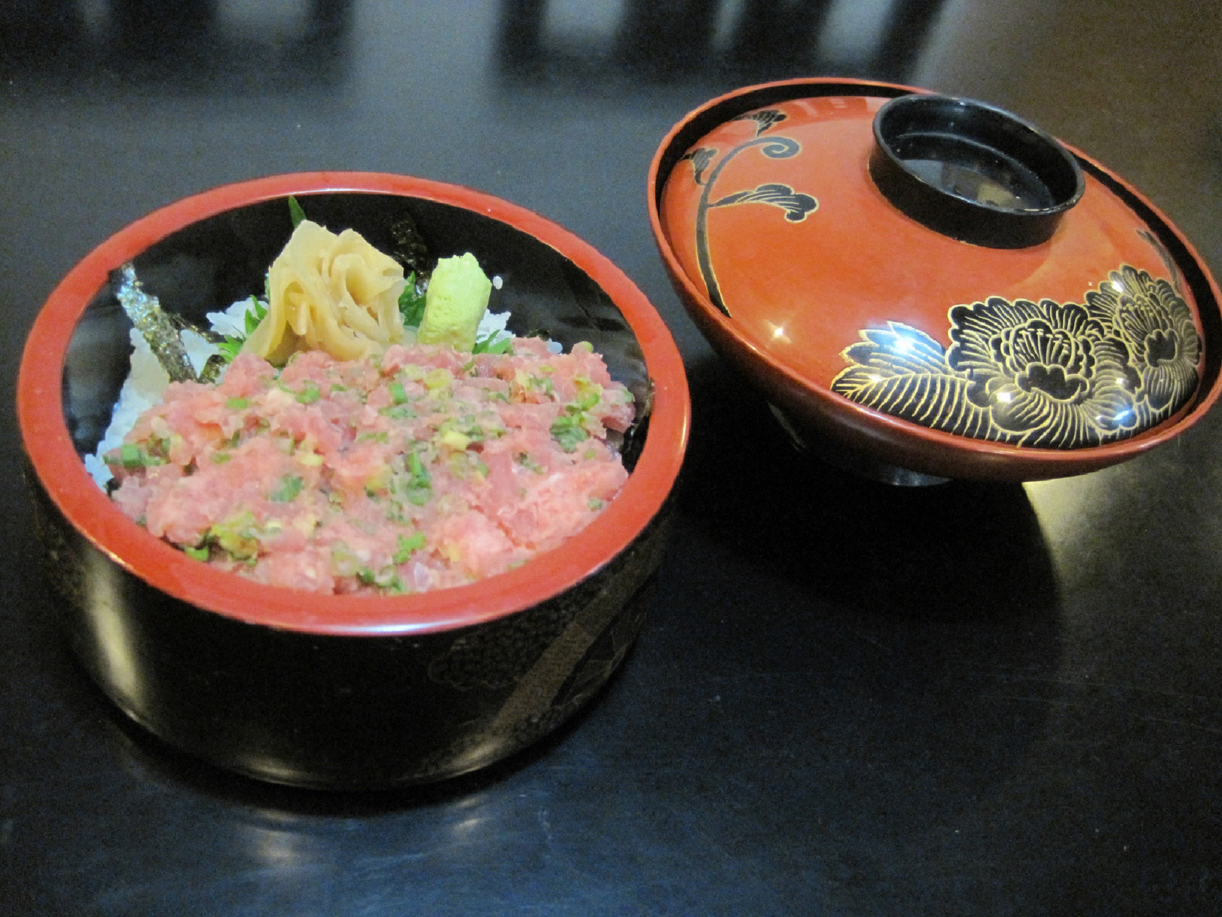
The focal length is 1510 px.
Size-wise, of the pink minced tuna topping and the bowl lid at x=936, y=268, the bigger one is the bowl lid.
Of the two, the red bowl rim at x=340, y=606 and the bowl lid at x=936, y=268, the one nearest the camera is the red bowl rim.
Measured point to point, the pink minced tuna topping at x=378, y=464 and the red bowl rim at x=340, y=606 are 4.8cm apart.
From one end to the other, the red bowl rim at x=340, y=606 is roughly 15.7cm.
By my estimate, the pink minced tuna topping is 36.8cm from the camera.
